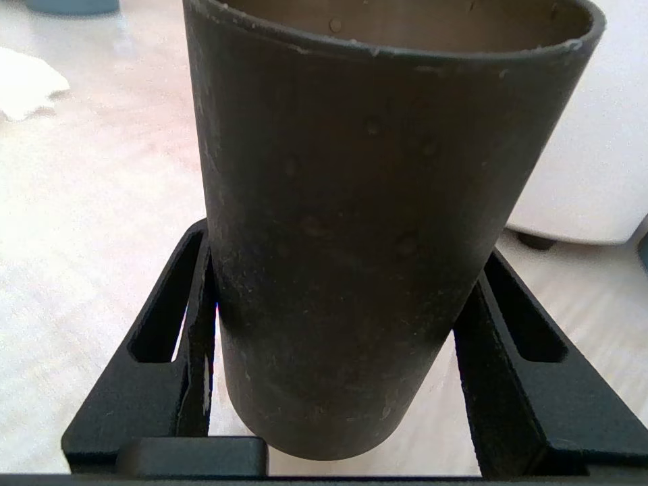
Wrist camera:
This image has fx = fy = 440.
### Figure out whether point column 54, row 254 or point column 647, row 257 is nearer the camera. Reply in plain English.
Going with point column 54, row 254.

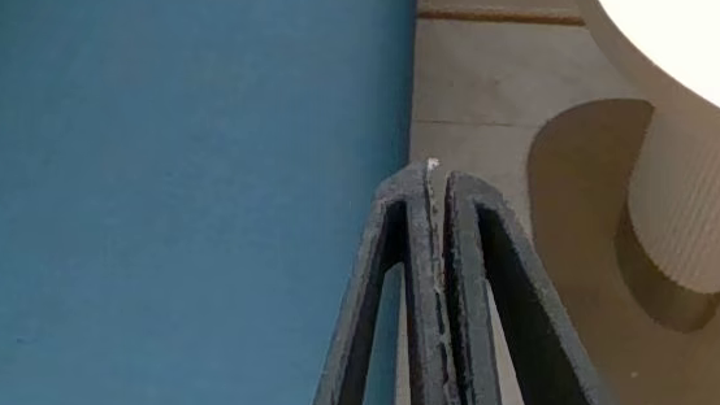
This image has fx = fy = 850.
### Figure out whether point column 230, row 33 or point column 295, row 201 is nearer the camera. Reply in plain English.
Going with point column 295, row 201.

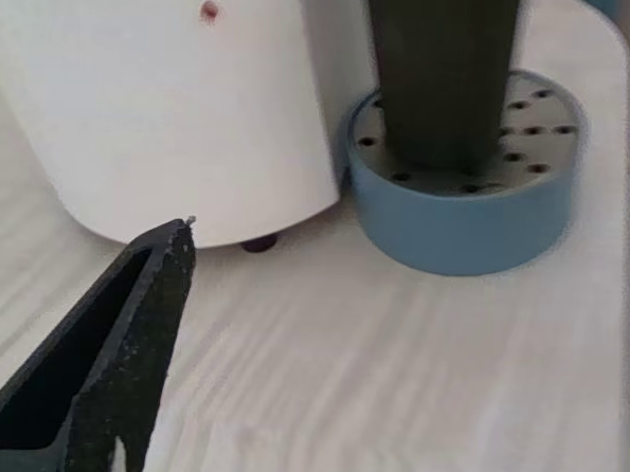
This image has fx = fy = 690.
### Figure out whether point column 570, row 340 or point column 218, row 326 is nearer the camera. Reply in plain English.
Going with point column 570, row 340.

